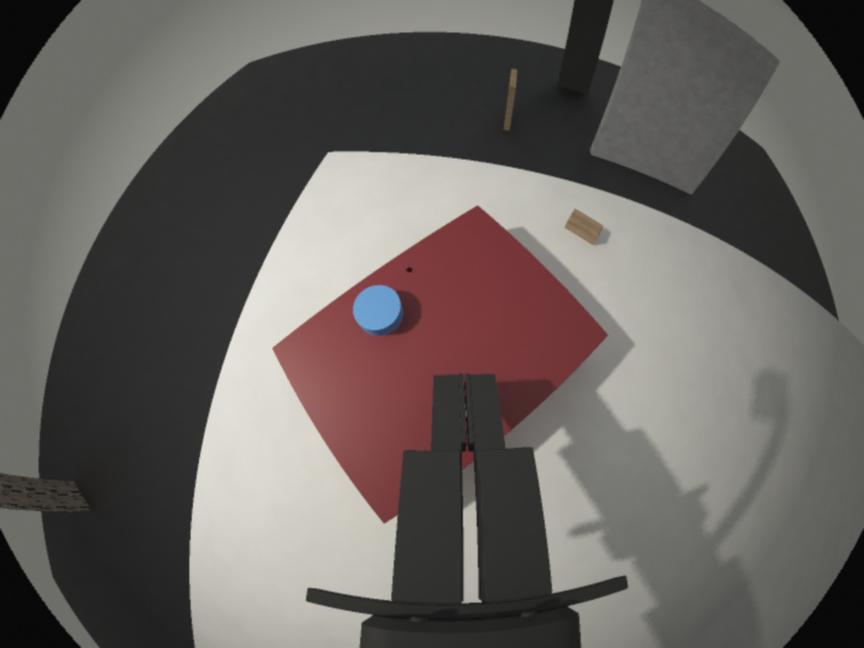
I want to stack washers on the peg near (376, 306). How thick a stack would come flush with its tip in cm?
1.2

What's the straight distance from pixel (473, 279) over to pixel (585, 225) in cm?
14.4

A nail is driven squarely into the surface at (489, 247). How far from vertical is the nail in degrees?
0

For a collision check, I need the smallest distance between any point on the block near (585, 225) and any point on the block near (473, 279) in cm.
8.2

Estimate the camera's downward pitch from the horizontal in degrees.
70

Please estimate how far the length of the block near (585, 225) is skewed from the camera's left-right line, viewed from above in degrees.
36

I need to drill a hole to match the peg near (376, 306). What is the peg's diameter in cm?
3.1

